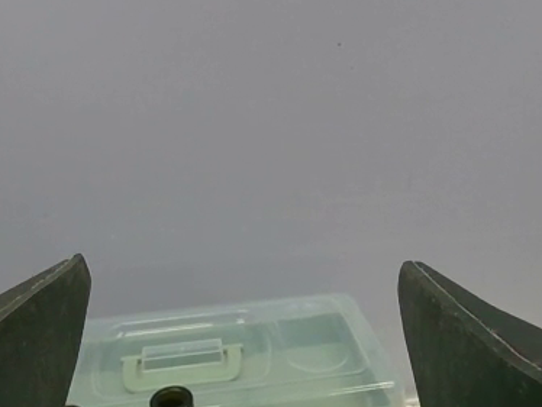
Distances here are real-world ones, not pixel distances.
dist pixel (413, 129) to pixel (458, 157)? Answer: Approx. 0.071 metres
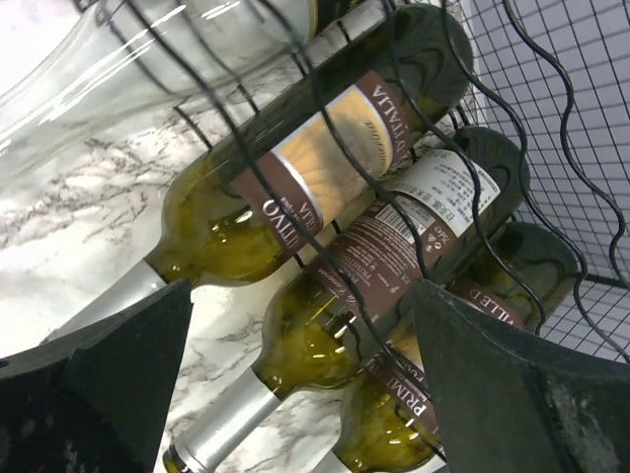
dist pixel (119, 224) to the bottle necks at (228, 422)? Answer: Approx. 0.137 metres
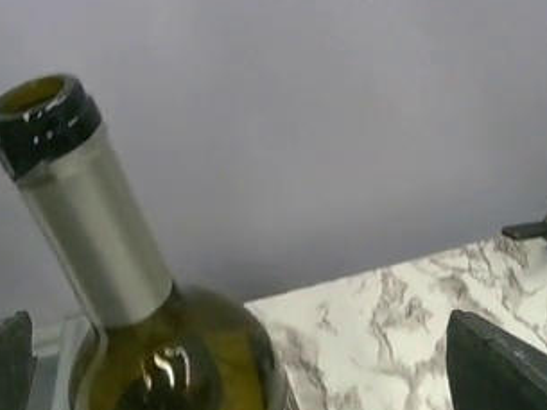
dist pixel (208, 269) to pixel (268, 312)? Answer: Approx. 0.065 metres
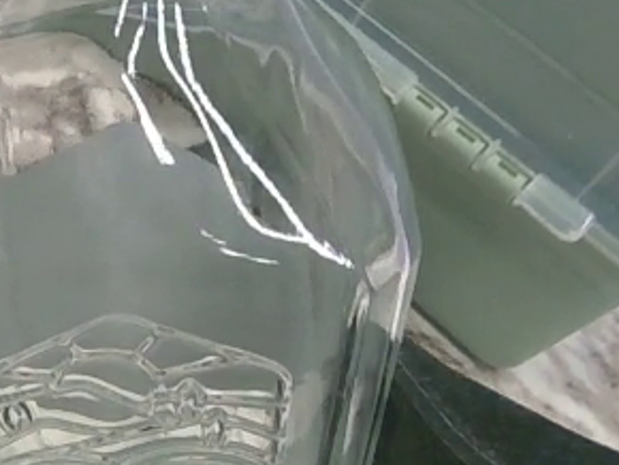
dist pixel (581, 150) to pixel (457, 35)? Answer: Approx. 0.062 metres
